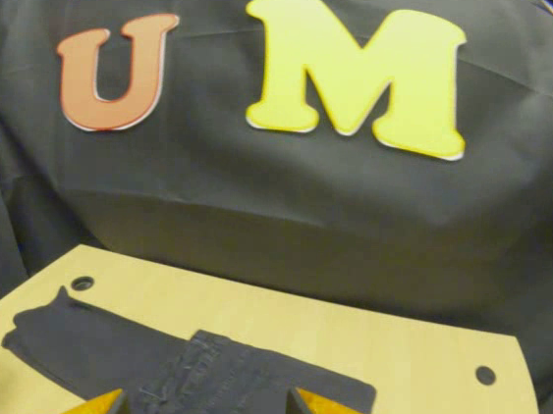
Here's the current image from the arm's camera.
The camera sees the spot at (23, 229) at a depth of 696 mm.
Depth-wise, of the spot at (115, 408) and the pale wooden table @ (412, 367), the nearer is the spot at (115, 408).
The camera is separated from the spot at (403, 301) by 578 mm.
